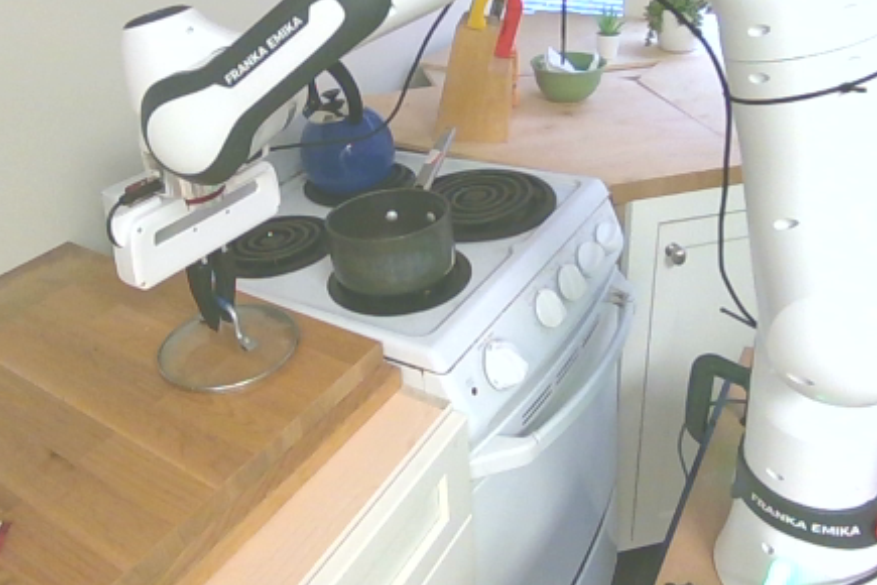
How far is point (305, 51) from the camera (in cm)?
62.9
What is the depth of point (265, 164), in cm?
89.2
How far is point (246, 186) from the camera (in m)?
0.890
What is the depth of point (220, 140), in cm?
66.6
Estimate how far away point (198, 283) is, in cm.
87.5
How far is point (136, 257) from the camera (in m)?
0.788
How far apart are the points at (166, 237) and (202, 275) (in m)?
0.074
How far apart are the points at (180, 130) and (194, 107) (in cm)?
2.2
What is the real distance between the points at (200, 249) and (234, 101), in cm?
25.0
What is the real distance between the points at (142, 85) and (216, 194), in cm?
13.8
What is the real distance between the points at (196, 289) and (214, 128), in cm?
28.5
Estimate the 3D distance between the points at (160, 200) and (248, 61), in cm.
23.8
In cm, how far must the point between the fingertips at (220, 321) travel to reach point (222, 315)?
1.8
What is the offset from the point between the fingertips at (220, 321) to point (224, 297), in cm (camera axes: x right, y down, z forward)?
0.8, -3.0, -1.6
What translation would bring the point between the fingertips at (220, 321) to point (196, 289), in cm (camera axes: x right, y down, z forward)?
-2.0, -4.0, -3.0
